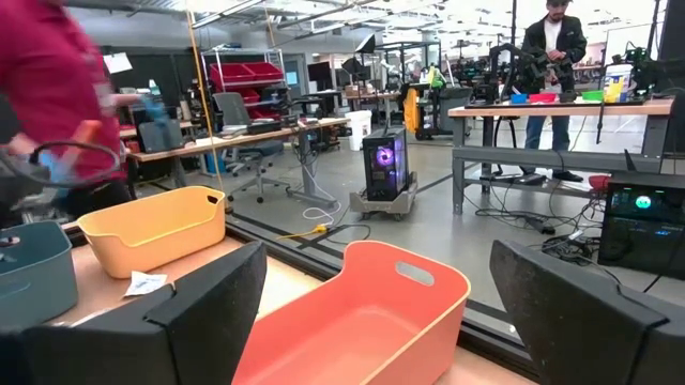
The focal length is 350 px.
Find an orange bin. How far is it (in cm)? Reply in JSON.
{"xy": [367, 332], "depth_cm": 35.0}
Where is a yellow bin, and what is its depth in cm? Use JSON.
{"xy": [188, 228], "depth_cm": 54.5}
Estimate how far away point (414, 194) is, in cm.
283.3
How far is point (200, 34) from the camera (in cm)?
447.8
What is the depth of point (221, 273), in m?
0.081
